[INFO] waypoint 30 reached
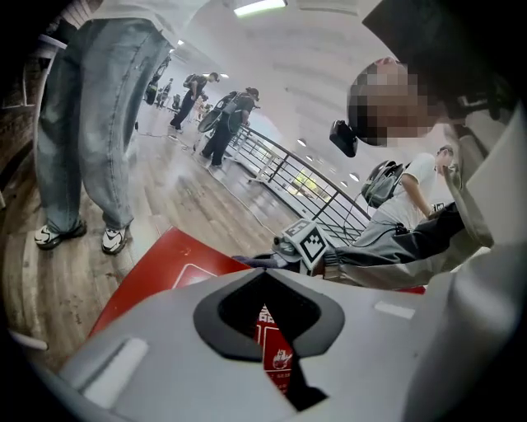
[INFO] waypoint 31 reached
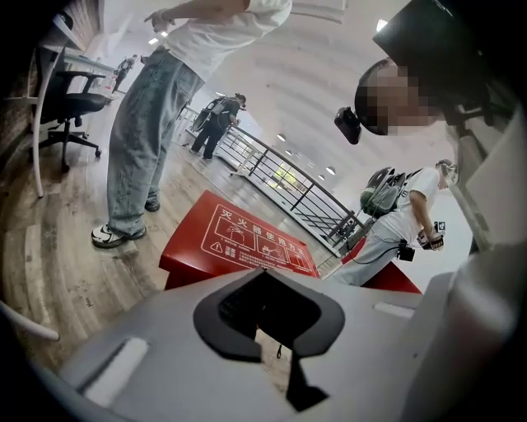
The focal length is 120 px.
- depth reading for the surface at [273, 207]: 2.75 metres
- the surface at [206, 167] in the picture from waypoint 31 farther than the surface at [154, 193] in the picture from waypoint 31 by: 1.37 metres
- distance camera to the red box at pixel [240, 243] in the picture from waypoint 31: 0.21 metres
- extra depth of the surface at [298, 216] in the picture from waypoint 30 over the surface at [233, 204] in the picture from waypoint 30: 1.22 metres
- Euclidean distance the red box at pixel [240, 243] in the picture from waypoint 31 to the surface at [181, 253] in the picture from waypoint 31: 0.10 metres
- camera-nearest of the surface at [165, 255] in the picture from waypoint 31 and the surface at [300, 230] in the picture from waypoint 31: the surface at [165, 255] in the picture from waypoint 31
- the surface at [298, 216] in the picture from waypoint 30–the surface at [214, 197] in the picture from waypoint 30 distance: 1.92 metres
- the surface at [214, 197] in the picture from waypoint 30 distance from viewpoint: 1.29 metres
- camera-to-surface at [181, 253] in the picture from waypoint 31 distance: 0.13 metres
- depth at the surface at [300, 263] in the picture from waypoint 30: 0.21 metres
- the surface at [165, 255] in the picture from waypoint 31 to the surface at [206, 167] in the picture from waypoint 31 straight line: 2.24 metres
